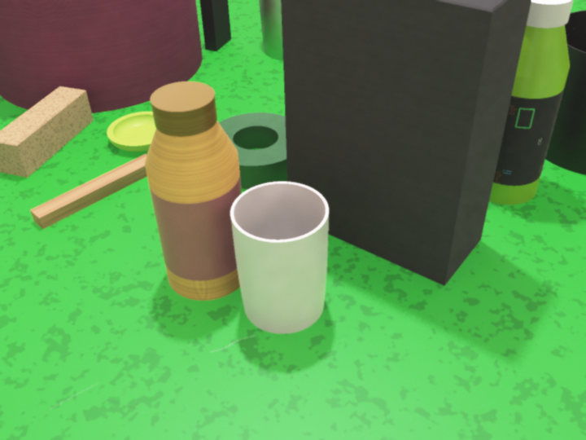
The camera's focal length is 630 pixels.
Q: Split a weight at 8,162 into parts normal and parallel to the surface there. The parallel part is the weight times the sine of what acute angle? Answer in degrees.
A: Roughly 90 degrees.
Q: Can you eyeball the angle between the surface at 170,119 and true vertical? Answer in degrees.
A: Roughly 0 degrees.
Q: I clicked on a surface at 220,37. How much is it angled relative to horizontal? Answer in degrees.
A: Roughly 90 degrees.
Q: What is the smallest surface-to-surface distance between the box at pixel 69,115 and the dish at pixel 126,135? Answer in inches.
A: Roughly 1.1 inches.
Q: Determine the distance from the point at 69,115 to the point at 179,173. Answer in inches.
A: Roughly 8.6 inches.
